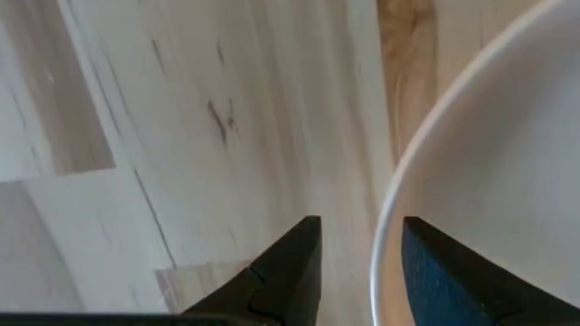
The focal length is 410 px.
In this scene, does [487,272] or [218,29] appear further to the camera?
[218,29]

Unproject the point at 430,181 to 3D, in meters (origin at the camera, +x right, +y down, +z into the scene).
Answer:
(0.042, 0.006, 0.117)

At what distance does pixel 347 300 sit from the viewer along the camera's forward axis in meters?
0.14

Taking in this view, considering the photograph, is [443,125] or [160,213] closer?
[443,125]

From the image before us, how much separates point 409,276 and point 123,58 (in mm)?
101

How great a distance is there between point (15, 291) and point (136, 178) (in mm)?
73

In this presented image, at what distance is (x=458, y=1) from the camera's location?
105 mm

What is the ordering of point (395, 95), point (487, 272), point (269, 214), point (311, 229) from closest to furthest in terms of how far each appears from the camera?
point (487, 272)
point (311, 229)
point (395, 95)
point (269, 214)

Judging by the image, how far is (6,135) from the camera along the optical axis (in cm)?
13.9

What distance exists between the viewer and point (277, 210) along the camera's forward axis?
0.446 feet

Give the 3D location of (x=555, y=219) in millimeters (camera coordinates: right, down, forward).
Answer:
(86, 18, 123)

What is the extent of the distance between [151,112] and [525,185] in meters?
0.12

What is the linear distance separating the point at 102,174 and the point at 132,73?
3.6 cm

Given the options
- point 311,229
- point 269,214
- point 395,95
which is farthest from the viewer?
point 269,214

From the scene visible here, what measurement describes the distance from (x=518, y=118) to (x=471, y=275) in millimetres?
62

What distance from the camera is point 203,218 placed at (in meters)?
0.14

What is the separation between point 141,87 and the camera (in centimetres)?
12.7

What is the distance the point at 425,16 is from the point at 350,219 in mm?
66

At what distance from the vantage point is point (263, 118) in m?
0.12

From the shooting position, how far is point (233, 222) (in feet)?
0.46

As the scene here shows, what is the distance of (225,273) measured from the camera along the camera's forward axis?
14.8 cm

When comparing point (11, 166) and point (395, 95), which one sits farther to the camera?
point (11, 166)

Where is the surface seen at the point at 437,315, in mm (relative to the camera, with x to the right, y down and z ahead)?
(29, 30, 78)
